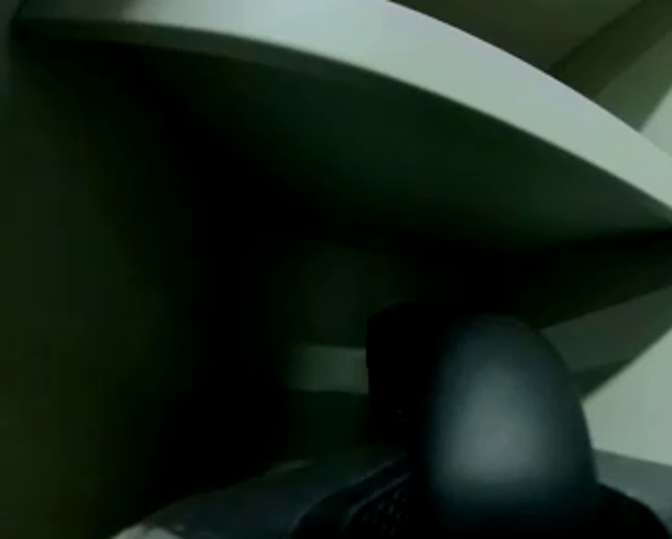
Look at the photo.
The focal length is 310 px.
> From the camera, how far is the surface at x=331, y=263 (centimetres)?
Approximately 39.0 cm.
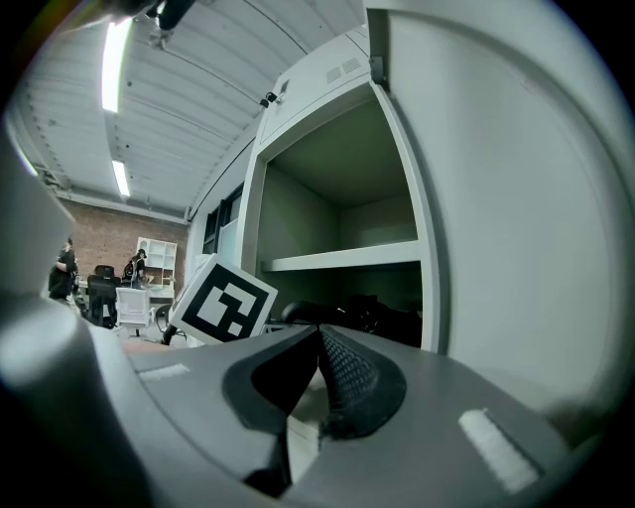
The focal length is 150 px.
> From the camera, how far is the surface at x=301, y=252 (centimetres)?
Approximately 37.4 cm.
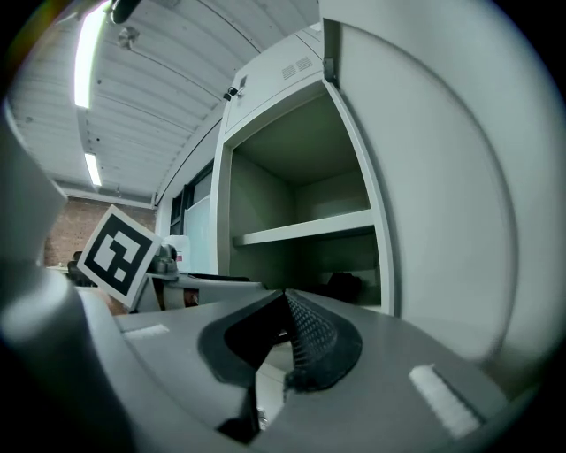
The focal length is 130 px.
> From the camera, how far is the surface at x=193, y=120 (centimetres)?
Approximately 132.9 cm.
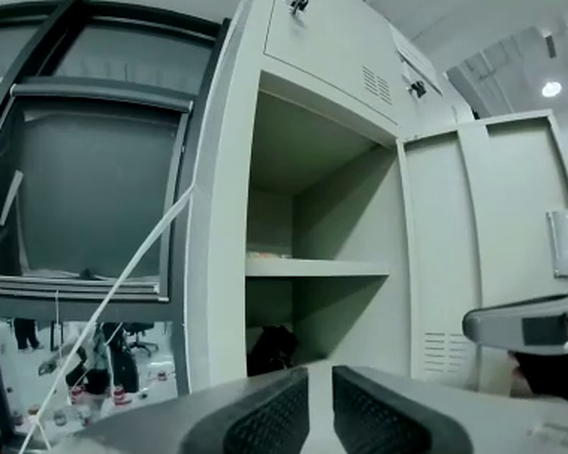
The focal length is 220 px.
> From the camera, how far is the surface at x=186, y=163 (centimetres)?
Approximately 85.8 cm.
